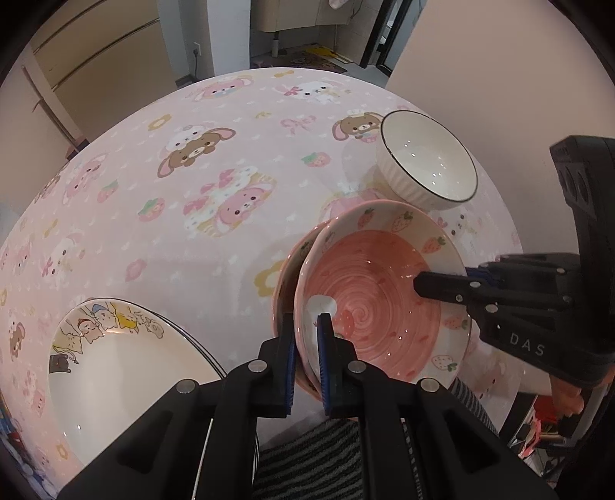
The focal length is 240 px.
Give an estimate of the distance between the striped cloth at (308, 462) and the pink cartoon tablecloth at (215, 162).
About 28.6 centimetres.
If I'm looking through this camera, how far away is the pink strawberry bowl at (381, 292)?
About 16.1 centimetres.
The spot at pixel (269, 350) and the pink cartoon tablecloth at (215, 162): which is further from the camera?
The pink cartoon tablecloth at (215, 162).
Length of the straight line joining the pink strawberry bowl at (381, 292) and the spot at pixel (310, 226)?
About 9.0 centimetres.
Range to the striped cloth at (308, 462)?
About 12.7 centimetres.
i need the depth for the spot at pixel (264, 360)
About 8.4 centimetres.
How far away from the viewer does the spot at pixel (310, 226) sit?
About 21.3 centimetres.
